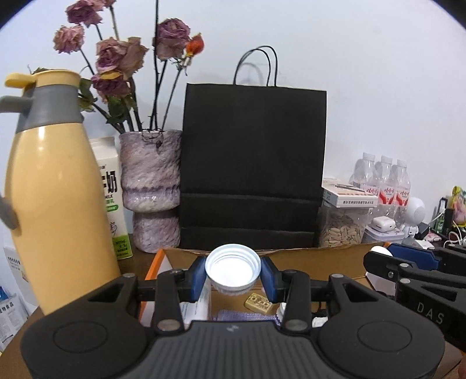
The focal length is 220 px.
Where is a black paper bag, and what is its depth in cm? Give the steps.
Location: (253, 169)
Opposite edges: (180, 165), (322, 172)
Size in the image = √((322 - 180)² + (172 - 165)²) = 142 px
True size ≈ 25.1 cm
Distance from the camera = focal length × true size / size in the image = 220 × 25.1 / 142 = 38.9 cm
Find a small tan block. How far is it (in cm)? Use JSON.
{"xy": [258, 302], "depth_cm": 25.7}
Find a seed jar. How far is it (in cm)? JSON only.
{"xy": [342, 224], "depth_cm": 38.7}
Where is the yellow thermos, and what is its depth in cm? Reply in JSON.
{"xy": [55, 198], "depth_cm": 15.4}
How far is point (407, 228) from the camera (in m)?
0.471
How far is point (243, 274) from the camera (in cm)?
14.2
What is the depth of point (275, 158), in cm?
35.9
